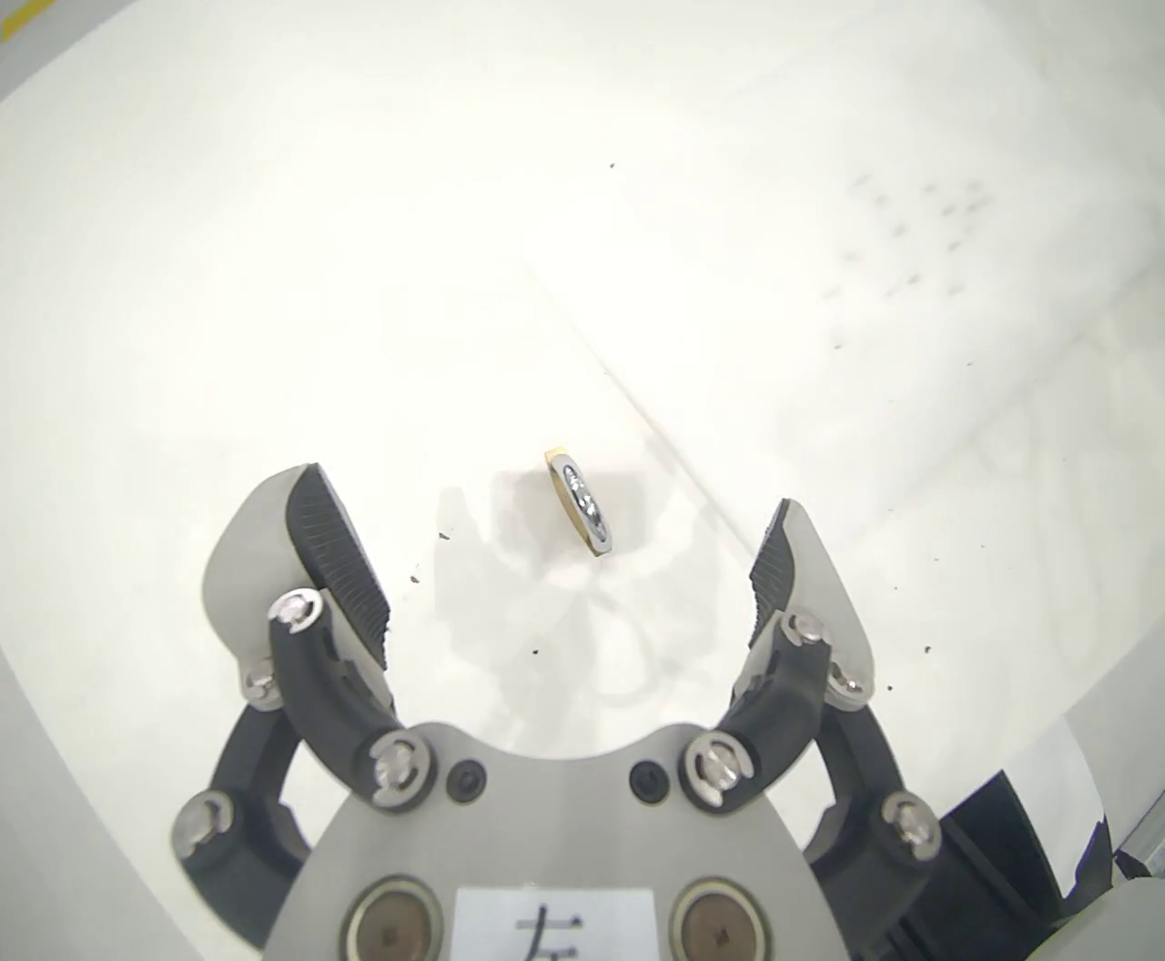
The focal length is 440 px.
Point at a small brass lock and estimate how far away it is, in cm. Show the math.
Position in the image: (584, 507)
Edge pixels: (552, 449), (604, 553)
Span in pixels = √((604 − 552)² + (553 − 449)²) = 116 px
Real span ≈ 5.1 cm
Distance = focal length × real span / span in pixels = 440 × 5.1 / 116 = 19.3 cm
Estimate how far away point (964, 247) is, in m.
0.20
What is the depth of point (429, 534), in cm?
19.7
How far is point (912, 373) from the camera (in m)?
0.20
